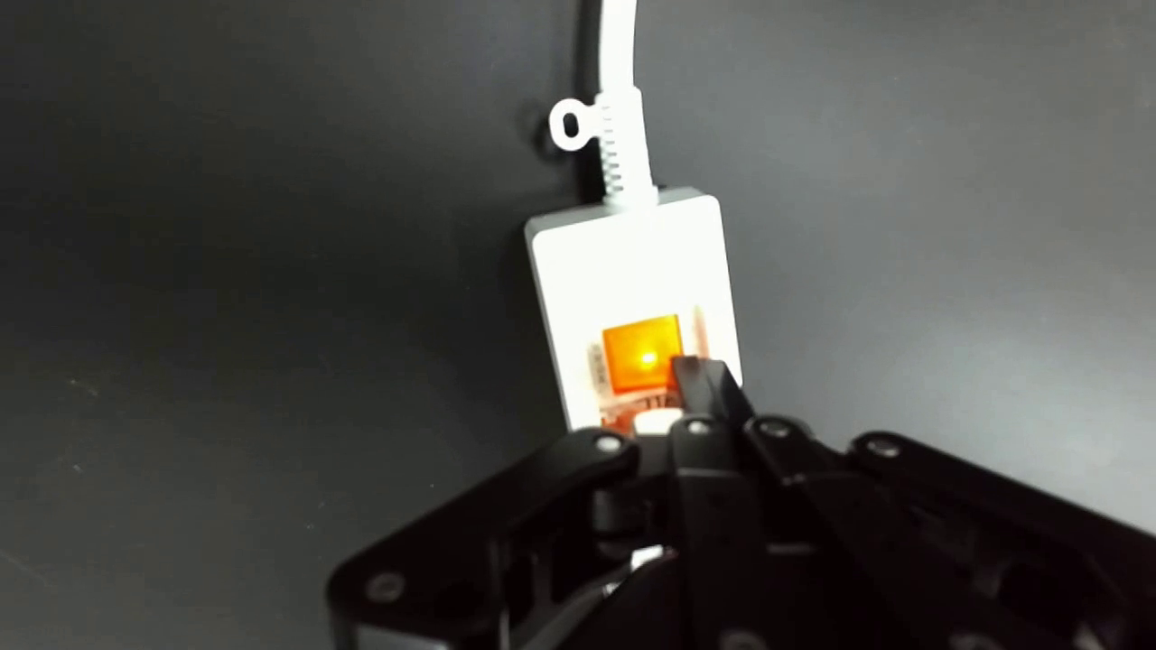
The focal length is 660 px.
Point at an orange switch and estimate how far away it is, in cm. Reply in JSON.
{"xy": [641, 352], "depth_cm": 17.7}
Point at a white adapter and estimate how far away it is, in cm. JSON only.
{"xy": [628, 263], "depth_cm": 17.1}
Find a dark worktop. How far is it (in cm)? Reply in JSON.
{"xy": [272, 298], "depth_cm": 19.5}
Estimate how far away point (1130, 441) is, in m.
0.251
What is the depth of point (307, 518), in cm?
21.5
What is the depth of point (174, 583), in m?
0.216
